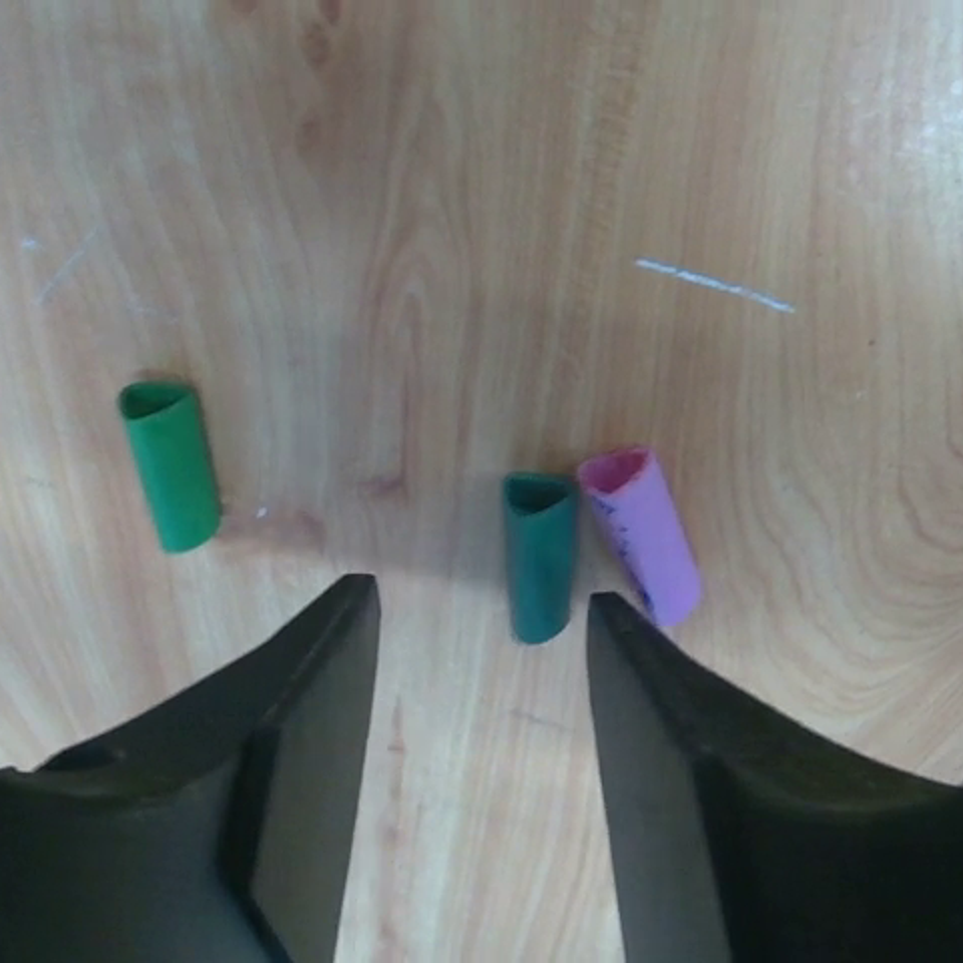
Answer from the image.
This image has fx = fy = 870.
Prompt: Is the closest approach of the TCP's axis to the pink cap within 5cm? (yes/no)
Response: yes

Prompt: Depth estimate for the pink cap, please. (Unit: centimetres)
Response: Around 13.3cm.

